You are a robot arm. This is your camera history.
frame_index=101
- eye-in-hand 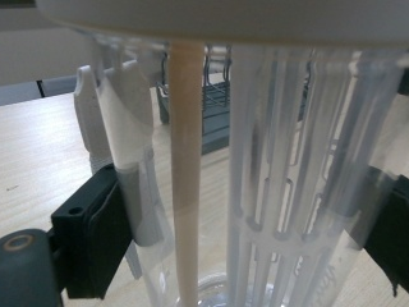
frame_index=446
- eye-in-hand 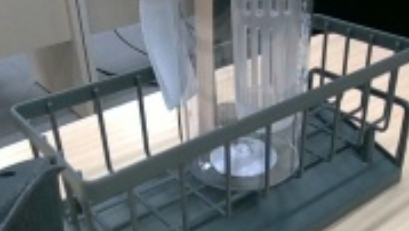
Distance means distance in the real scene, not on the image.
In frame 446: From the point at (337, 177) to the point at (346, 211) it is 1.0 in.
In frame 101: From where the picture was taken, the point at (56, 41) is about 54.7 in away.
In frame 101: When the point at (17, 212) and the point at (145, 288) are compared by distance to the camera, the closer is the point at (145, 288).
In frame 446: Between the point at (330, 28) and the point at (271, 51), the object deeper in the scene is the point at (330, 28).
